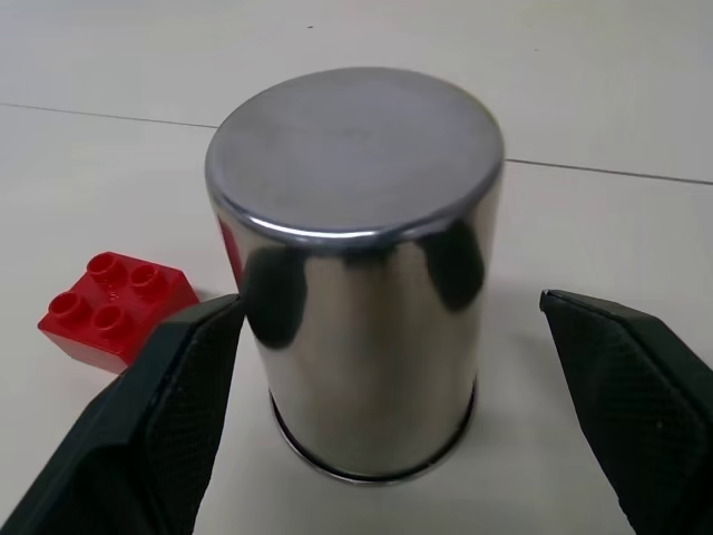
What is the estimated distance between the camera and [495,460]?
113 mm

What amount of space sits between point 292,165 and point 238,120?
20 mm

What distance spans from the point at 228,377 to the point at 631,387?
0.070 m

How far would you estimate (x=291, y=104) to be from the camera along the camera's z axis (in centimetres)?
9.2

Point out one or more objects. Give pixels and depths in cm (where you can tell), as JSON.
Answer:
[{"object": "pale beige table", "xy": [625, 90]}, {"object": "small bright red studded block", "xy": [106, 305], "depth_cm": 12.6}, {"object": "small shiny silver steel cup", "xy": [358, 269]}]

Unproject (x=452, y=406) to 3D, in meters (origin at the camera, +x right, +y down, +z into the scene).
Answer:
(0.025, 0.033, 0.105)

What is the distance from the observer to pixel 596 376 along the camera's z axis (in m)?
0.079

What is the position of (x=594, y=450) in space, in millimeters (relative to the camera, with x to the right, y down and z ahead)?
(45, 34, 80)

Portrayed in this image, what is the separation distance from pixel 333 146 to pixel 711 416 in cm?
7.0

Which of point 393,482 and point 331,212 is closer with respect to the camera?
point 331,212

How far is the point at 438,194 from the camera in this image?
72 mm

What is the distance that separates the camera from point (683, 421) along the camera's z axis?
0.193ft

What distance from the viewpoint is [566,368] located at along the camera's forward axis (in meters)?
0.090

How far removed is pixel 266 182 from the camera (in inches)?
3.00

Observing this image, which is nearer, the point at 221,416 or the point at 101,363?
the point at 221,416

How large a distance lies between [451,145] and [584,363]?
0.049 m

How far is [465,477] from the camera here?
0.367 feet
